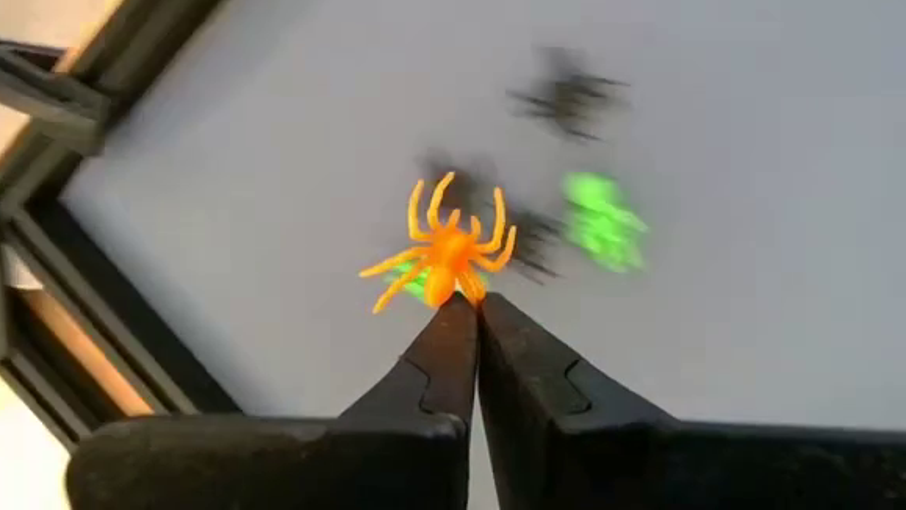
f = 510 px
Question: Measured side to side, is the green trinket larger than 5 cm? (yes/no)
Answer: No.

Question: From the camera, how far is the black spider in cm? Roughly is fine.
Answer: 18

Question: What is the true 3D distance from the green trinket at (603,227) to the black spider at (567,94) in cm? Roughly is fine.
Answer: 5

Question: How far away from the viewer does the green trinket sit in cm? Roughly is fine.
Answer: 18

